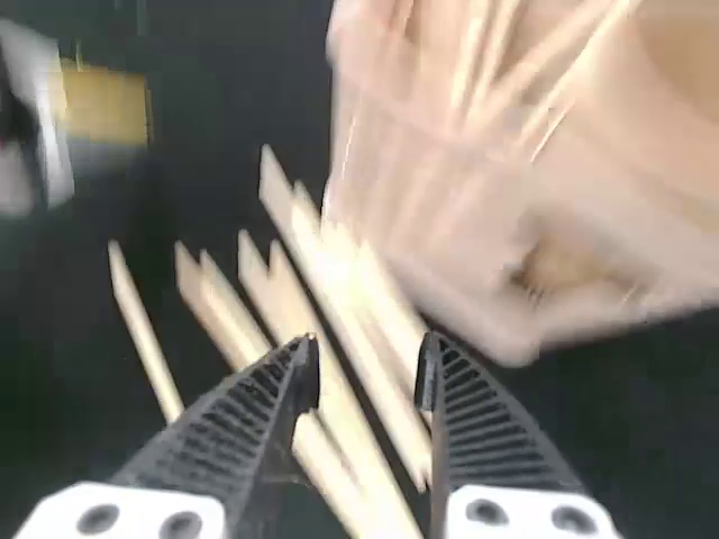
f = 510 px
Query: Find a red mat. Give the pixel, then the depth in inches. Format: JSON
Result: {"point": null, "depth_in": null}
Query: Let me know the depth of the point at column 171, row 367. Answer in inches. Format: JSON
Result: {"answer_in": 9.6}
Query: Where in the image can you see any loose chopsticks? Format: JSON
Result: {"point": [354, 331]}
Query: Where along the depth axis is the point at column 380, row 381, counting from the camera in inches? Format: JSON
Result: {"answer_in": 9.9}
